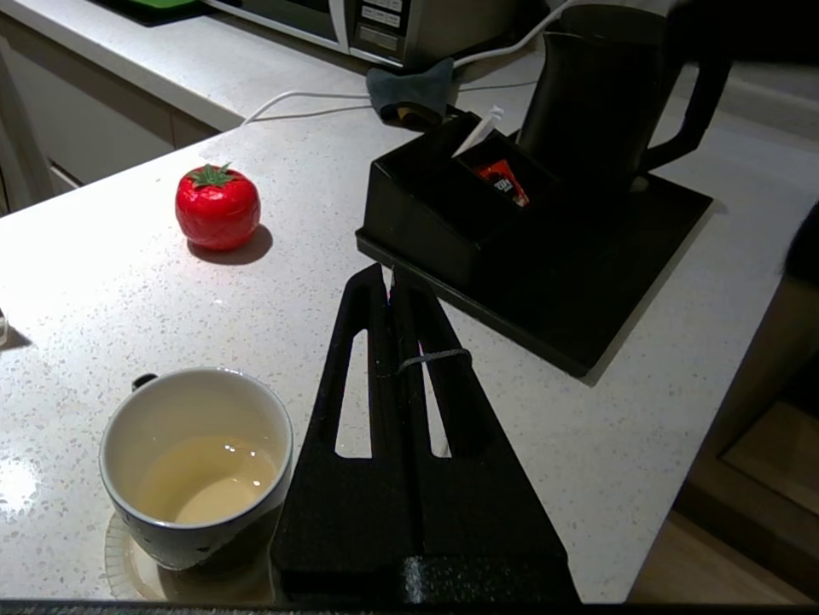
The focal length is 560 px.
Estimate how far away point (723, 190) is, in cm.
65.8
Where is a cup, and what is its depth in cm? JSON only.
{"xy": [200, 404], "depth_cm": 30.3}
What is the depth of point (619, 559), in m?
0.34
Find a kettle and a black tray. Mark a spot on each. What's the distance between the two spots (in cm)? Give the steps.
Kettle: pixel (609, 73), depth: about 48.6 cm
Black tray: pixel (548, 266), depth: about 51.9 cm
Gap in the image plane: about 17.3 cm
Depth gap = 51.9 - 48.6 = 3.3 cm
Distance = sqrt(gap in the image plane^2 + depth gap^2) = sqrt(17.3^2 + 3.3^2) = 17.6 cm
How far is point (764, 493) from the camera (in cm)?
123.9
